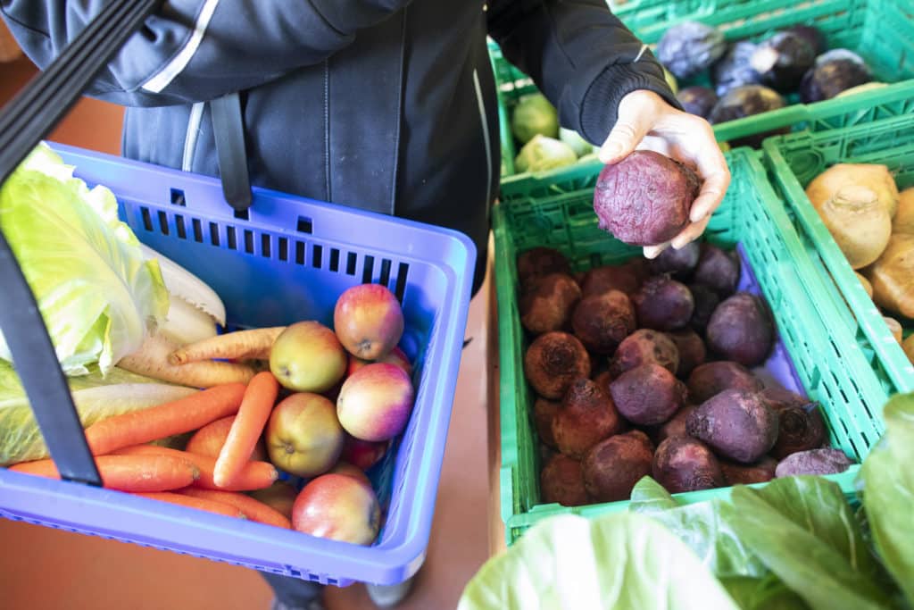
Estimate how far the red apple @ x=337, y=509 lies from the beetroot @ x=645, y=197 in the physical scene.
I'd say 38.0 centimetres.

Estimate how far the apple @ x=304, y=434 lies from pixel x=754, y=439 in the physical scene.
I'd say 42.2 centimetres.

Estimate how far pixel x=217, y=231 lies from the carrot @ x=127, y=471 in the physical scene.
I'd say 26.3 centimetres.

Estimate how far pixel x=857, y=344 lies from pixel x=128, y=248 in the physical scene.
I'd say 66.8 centimetres.

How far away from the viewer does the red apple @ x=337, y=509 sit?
Somewhere near 70.3 centimetres.

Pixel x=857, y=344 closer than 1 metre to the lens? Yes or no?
yes

